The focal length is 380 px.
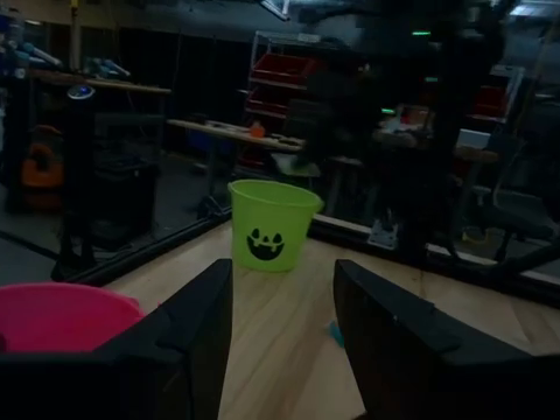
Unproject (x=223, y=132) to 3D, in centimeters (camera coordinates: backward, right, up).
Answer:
(-322.4, -49.1, 66.6)

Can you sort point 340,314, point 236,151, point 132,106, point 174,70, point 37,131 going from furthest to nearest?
point 174,70 > point 132,106 > point 236,151 > point 37,131 > point 340,314

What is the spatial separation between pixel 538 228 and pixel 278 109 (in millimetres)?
2436

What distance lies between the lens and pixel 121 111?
3747mm

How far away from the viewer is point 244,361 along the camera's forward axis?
38.9 centimetres

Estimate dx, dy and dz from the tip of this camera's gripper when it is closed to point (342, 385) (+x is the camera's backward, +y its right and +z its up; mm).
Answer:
(-274, 60, -158)

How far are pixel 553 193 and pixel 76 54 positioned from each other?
4868 millimetres

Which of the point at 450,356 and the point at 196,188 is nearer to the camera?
the point at 450,356

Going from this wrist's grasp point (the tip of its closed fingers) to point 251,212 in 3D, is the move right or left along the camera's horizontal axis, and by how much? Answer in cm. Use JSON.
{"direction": "left", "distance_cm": 4.6}

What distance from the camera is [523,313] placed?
0.629 m

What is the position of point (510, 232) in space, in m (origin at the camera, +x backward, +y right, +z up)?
(-2.705, 1.584, -0.157)

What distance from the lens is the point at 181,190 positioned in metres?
3.915

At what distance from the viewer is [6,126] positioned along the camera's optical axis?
2.986 meters

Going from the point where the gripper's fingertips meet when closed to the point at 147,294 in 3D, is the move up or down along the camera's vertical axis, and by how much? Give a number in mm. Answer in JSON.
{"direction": "down", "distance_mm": 88}

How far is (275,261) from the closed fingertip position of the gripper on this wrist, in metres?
0.488

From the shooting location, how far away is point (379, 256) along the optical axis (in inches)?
29.91

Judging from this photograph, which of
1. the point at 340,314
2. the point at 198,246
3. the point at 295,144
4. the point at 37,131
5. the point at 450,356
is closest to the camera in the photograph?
the point at 450,356

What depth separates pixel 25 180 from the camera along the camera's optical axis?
2580 millimetres

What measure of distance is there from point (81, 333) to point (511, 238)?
119.11 inches

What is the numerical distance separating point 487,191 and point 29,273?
3087 millimetres

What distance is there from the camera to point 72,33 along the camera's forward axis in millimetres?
4267

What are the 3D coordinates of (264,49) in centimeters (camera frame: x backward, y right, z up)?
(-445.4, -19.3, 189.1)

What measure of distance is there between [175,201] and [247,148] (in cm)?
85.6

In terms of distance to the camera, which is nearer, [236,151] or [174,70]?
[236,151]

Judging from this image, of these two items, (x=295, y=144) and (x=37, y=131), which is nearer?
(x=37, y=131)

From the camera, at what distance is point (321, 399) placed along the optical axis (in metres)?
0.359

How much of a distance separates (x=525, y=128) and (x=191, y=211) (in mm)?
3540
